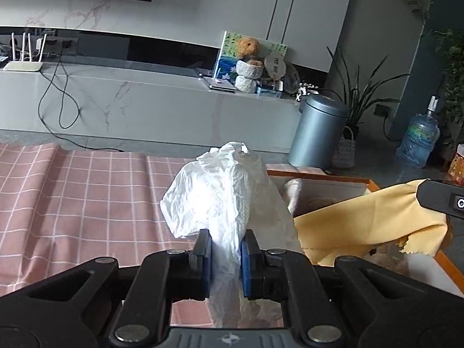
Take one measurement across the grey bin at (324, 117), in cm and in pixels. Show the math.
Actual size ~ 22.2 cm
Edges: (297, 127), (338, 140)
Size in the image = sqrt((338 - 297)**2 + (140 - 127)**2) = 43 px
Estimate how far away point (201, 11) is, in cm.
157.9
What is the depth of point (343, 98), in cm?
202.9
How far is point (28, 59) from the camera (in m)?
1.37
